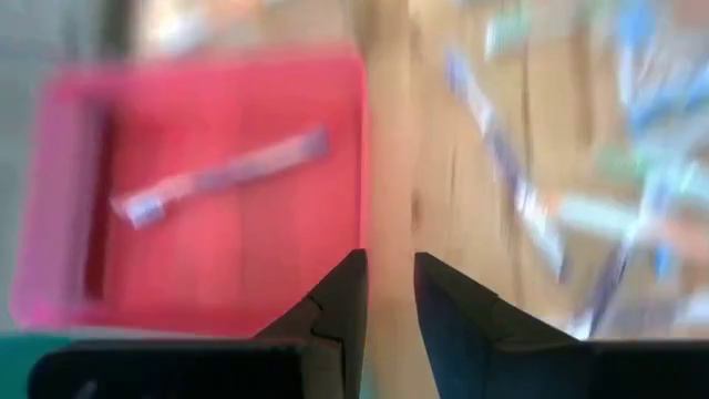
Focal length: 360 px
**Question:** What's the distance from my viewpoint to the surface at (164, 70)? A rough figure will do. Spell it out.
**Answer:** two hundred sixty millimetres

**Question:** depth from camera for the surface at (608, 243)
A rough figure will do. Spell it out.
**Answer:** two hundred forty-four millimetres

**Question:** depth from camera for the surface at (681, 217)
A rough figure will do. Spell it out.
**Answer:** two hundred thirty-five millimetres

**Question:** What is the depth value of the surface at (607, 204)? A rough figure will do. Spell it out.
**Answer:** two hundred forty-seven millimetres

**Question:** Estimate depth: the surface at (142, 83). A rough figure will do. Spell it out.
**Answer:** two hundred seventy-six millimetres

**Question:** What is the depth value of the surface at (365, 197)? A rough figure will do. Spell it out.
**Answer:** two hundred eighty-four millimetres

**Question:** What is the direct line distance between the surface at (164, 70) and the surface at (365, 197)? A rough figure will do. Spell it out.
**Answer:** one hundred seventy-five millimetres

